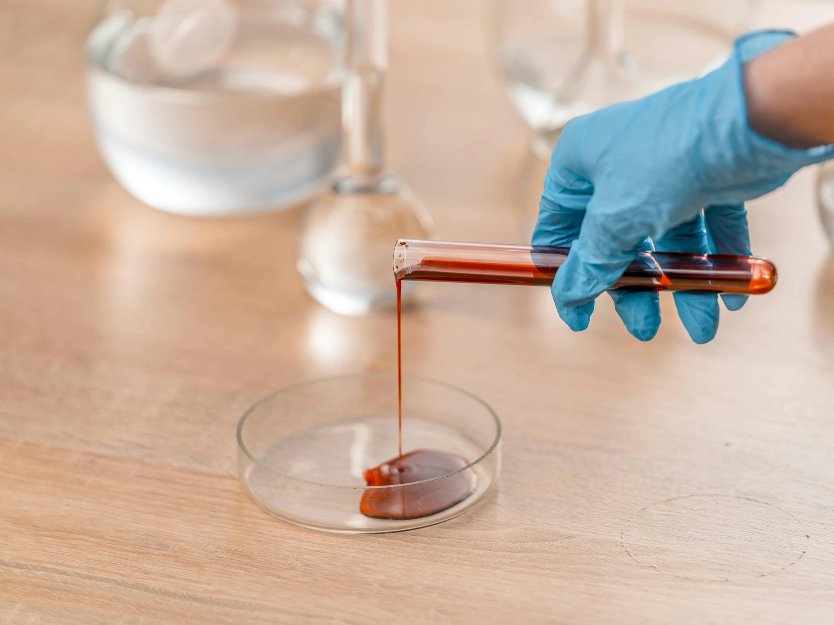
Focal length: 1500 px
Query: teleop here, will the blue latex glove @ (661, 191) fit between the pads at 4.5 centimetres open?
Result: No.
